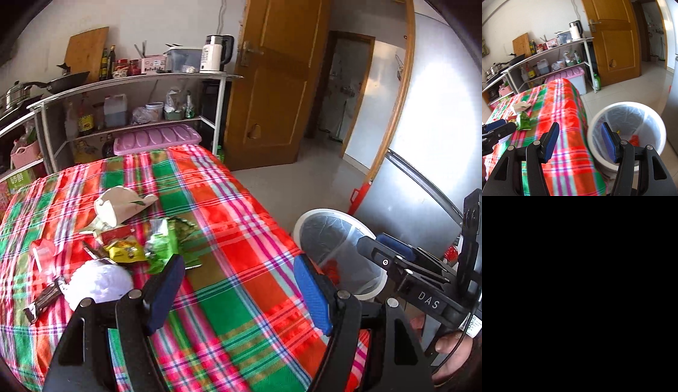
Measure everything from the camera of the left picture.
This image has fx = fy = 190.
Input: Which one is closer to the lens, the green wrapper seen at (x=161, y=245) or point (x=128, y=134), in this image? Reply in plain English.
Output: Between the green wrapper seen at (x=161, y=245) and point (x=128, y=134), the one closer to the camera is the green wrapper seen at (x=161, y=245).
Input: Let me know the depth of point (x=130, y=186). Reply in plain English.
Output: The image puts point (x=130, y=186) at a depth of 12.0 inches.
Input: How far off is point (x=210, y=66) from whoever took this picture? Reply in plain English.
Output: The depth of point (x=210, y=66) is 29.0 inches.
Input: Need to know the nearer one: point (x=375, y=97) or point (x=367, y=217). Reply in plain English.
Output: Of point (x=375, y=97) and point (x=367, y=217), nearest the camera position is point (x=367, y=217).
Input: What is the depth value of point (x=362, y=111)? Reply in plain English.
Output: Seen from the camera, point (x=362, y=111) lies at a depth of 70.0 inches.
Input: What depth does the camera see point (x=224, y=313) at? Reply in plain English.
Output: In this image, the depth of point (x=224, y=313) is roughly 6.7 inches.
